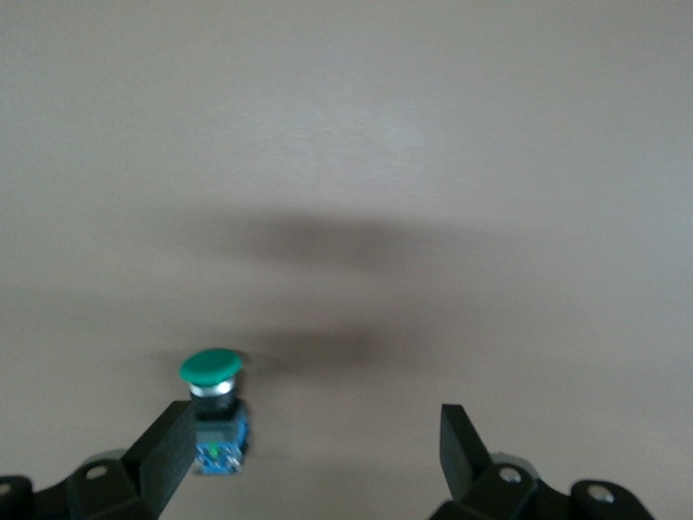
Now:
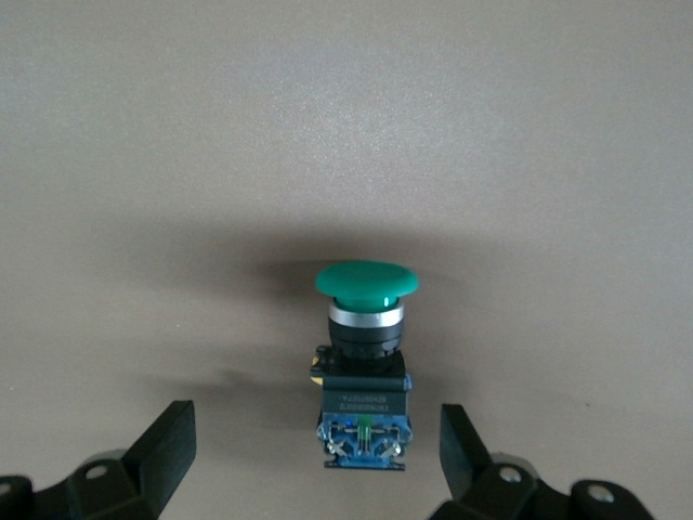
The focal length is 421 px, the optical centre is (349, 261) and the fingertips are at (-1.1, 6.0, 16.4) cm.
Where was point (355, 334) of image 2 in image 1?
[201, 400]
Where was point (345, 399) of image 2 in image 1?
[200, 436]
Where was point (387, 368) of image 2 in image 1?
[228, 414]
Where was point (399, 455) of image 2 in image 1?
[239, 466]
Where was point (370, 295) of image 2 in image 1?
[208, 378]
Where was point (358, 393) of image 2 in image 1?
[207, 432]
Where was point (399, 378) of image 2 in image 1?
[229, 421]
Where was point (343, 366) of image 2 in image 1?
[202, 416]
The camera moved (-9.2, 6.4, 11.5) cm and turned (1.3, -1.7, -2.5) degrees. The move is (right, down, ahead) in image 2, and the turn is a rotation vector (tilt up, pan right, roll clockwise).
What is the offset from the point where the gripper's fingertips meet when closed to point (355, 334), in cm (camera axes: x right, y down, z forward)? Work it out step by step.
Same point in image 1: (201, 400)
Lens distortion: small
Without the rotation = (201, 400) rotated by (-1.3, 1.7, 2.5) degrees = (208, 403)
Shift in x = 208 - 355 = -147 px
Pixels from centre = 208 - 349 = -141 px
Depth = (focal length * move right - pixels from centre * move ahead) / shift = (421 * (-9.2) - (-141) * 11.5) / (-147) = (-3873.2 - (-1621.5)) / (-147) = -2251.7 / (-147) = 15.3 cm
Right of the camera = (x - centre x) * depth / focal length = (355 - 349) * 15.3 / 421 = 0.2 cm
Down from the camera = (y - centre y) * depth / focal length = (334 - 261) * 15.3 / 421 = 2.7 cm
Offset = (right, down, depth) - fingertips = (0.2, 2.7, 15.3) - (-1.1, 6.0, 16.4) = (1.3, -3.3, -1.1) cm
Between the fingers? no
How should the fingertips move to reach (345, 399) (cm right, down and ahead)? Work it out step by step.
Same point in image 1: (200, 436)
Lens distortion: small
Without the rotation = (200, 436) rotated by (-1.3, 1.7, 2.5) degrees = (205, 439)
Shift in x = 205 - 345 = -140 px
Pixels from centre = 205 - 349 = -144 px
Depth = (focal length * move right - pixels from centre * move ahead) / shift = (421 * (-9.2) - (-144) * 11.5) / (-140) = (-3873.2 - (-1656)) / (-140) = -2217.2 / (-140) = 15.8 cm
Right of the camera = (x - centre x) * depth / focal length = (345 - 349) * 15.8 / 421 = -0.2 cm
Down from the camera = (y - centre y) * depth / focal length = (399 - 261) * 15.8 / 421 = 5.2 cm
Offset = (right, down, depth) - fingertips = (-0.2, 5.2, 15.8) - (-1.1, 6.0, 16.4) = (0.9, -0.8, -0.6) cm
Between the fingers? yes
